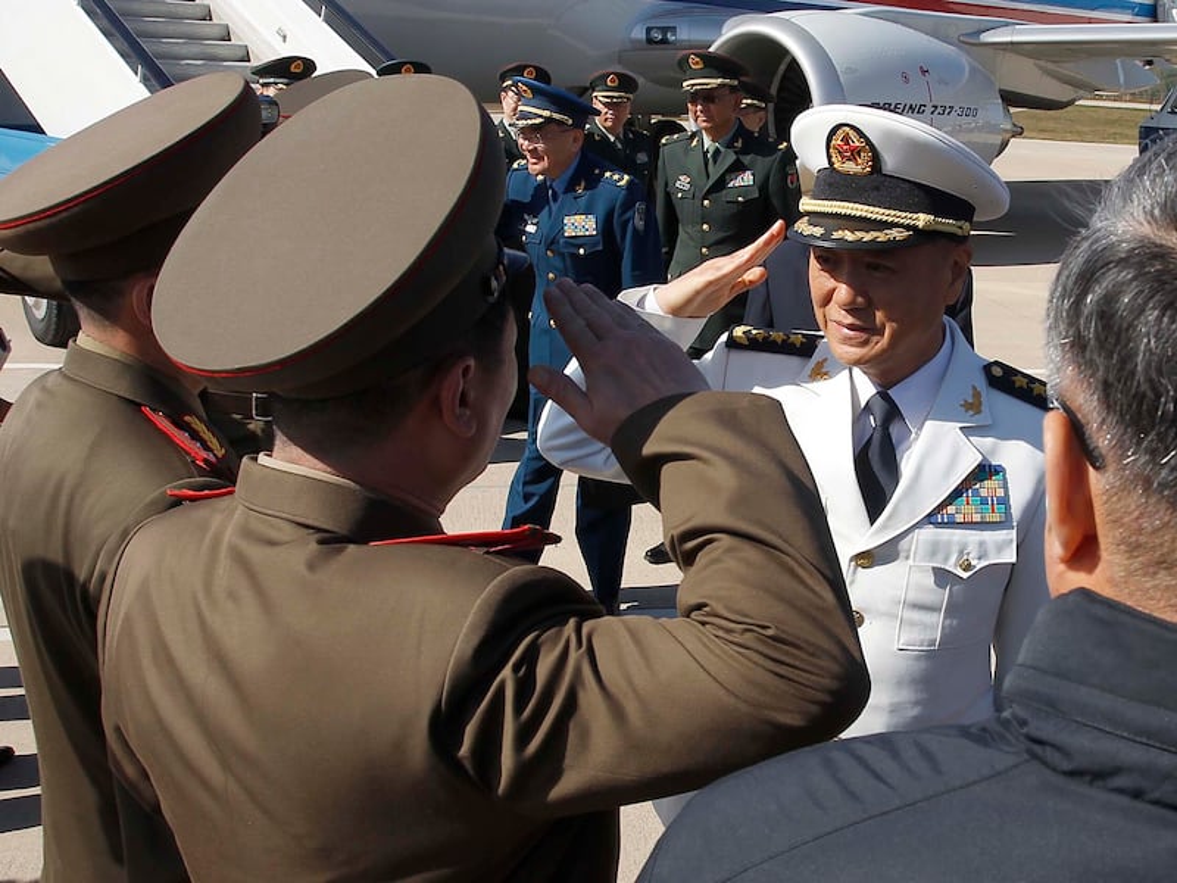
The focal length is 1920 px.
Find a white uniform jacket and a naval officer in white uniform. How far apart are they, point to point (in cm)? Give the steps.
White uniform jacket: pixel (918, 536), depth ~ 280.8 cm
Naval officer in white uniform: pixel (893, 415), depth ~ 289.5 cm
Difference across the image ~ 17.9 cm
Depth difference = 289.5 - 280.8 = 8.7 cm
Total distance = sqrt(difference across the image**2 + depth difference**2) = sqrt(17.9**2 + 8.7**2) = 19.9 cm
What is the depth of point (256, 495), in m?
2.27
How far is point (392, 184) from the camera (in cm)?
222.3
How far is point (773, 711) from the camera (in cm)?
213.6
